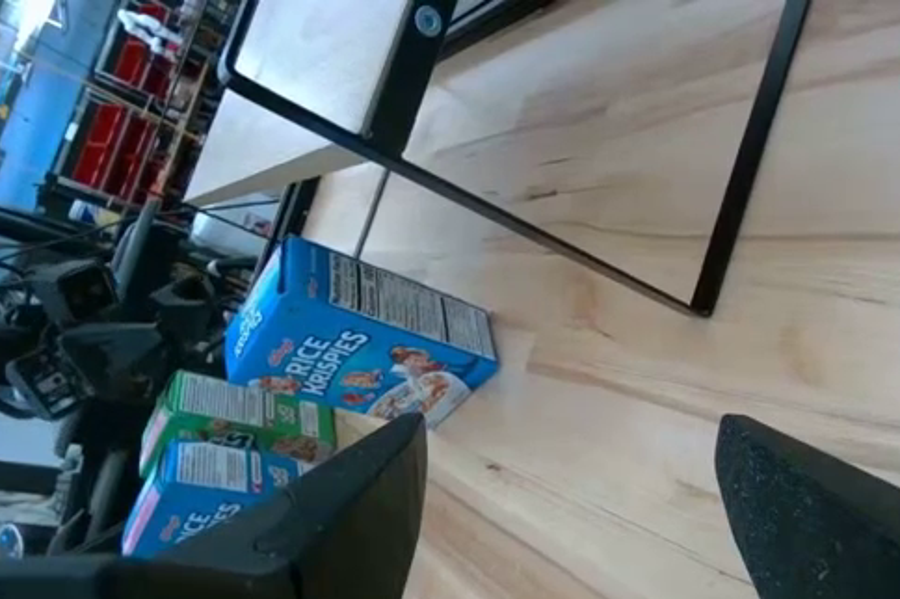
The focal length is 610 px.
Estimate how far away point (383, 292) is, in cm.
30.1
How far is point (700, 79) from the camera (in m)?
0.272
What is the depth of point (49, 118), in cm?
520.3
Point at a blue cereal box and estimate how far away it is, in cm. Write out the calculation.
Pixel: (352, 341)
Endpoints: (246, 302), (474, 387)
Span in the image = √((474 − 246)² + (387 − 302)²) = 243 px
Physical span ≈ 12.4 cm
Depth = focal length × physical span ÷ span in the image = 610 × 12.4 ÷ 243 = 31.1 cm
